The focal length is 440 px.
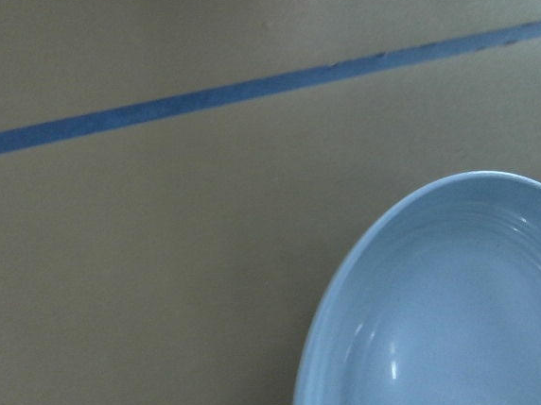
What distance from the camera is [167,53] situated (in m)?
0.217

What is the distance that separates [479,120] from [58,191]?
0.225 metres

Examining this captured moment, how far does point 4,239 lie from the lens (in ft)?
0.610

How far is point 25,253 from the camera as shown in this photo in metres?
0.187

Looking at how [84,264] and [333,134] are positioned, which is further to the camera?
[333,134]

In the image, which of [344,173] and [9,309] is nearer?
[9,309]

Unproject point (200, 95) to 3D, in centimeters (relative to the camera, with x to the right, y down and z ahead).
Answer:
(-3.4, -5.3, 21.7)

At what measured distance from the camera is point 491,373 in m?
0.207

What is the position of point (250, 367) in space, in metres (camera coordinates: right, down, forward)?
(-0.009, 0.075, 0.199)

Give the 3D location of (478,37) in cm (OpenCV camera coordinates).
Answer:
(12.3, -9.8, 26.2)

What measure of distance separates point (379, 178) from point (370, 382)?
0.327 ft

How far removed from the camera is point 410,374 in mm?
196

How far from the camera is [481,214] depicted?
20.2 centimetres

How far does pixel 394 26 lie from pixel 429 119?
0.187 ft

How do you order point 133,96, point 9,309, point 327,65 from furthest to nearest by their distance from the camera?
point 327,65 > point 133,96 > point 9,309

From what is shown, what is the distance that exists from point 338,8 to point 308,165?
93mm

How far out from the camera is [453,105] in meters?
0.249

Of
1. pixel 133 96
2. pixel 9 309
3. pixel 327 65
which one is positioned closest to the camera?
pixel 9 309

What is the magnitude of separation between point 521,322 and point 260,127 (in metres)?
0.157

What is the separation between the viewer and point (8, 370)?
17.8 cm

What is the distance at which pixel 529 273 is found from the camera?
211 millimetres

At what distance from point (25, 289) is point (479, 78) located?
0.259m

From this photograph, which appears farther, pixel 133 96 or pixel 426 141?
pixel 426 141
